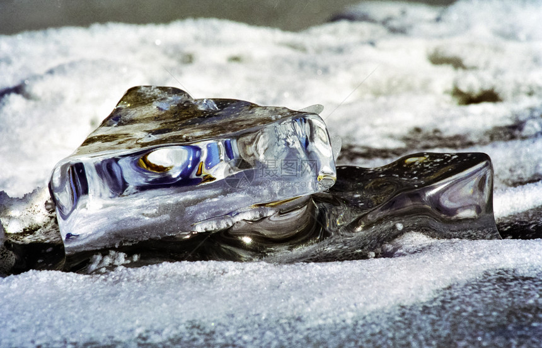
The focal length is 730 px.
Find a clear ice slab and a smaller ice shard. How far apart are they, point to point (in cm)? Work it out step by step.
Clear ice slab: pixel (352, 215), depth ≈ 66.3 cm
Smaller ice shard: pixel (185, 167), depth ≈ 62.1 cm
Gap across the image ≈ 15.4 cm
Depth gap = 66.3 - 62.1 = 4.2 cm
Straight-line distance = √(gap across the image² + depth gap²) = √(15.4² + 4.2²) = 16.0 cm
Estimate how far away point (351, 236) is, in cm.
64.4
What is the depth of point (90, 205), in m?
0.61
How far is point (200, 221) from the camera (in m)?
0.64
